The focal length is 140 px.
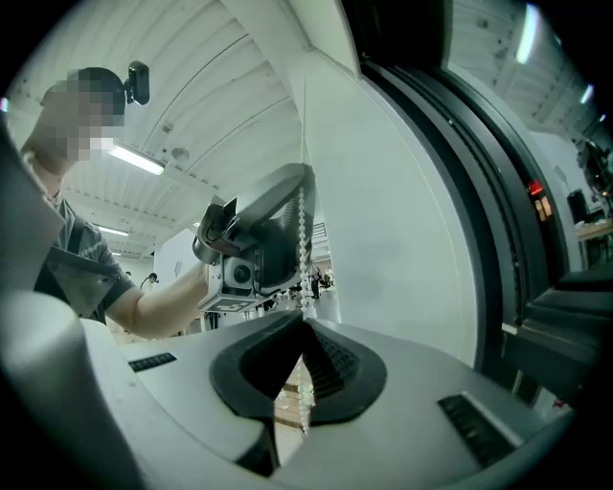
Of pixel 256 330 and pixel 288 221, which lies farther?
pixel 288 221

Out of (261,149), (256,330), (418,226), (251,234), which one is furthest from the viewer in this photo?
(261,149)

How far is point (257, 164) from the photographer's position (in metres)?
1.769

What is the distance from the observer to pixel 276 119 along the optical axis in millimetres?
1193

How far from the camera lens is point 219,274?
0.132m

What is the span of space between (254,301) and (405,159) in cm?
35.2

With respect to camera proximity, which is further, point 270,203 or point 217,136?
point 217,136

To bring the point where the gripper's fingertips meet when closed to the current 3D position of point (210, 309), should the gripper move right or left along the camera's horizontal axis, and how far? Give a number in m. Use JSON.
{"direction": "left", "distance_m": 0.102}

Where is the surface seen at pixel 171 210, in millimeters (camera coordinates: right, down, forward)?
(-2662, -674, 2322)

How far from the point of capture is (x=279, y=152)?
1643 millimetres

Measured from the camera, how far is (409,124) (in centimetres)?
21.4

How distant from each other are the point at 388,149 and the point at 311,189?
24.6cm

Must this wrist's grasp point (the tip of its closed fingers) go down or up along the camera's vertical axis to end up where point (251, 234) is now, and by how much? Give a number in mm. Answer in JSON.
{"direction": "up", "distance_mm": 62}

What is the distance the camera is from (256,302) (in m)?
0.159

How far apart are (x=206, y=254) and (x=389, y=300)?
0.892 ft

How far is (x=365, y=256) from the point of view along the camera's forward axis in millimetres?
235

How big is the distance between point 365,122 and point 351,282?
357mm

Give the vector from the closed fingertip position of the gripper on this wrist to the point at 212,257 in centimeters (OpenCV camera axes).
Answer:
(-9.2, -3.7, 3.7)

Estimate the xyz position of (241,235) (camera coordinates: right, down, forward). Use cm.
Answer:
(-6.6, -0.8, 15.1)

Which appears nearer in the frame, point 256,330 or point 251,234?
point 256,330

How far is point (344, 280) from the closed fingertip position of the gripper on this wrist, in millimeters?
160

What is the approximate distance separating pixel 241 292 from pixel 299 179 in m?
0.125

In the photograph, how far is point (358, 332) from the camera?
0.076 metres

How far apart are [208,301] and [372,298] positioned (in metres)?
0.237

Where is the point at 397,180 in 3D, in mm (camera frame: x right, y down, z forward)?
(177, -116, 226)

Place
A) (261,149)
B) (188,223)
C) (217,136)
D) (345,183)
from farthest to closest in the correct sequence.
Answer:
(188,223)
(261,149)
(217,136)
(345,183)

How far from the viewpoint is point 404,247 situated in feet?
0.688
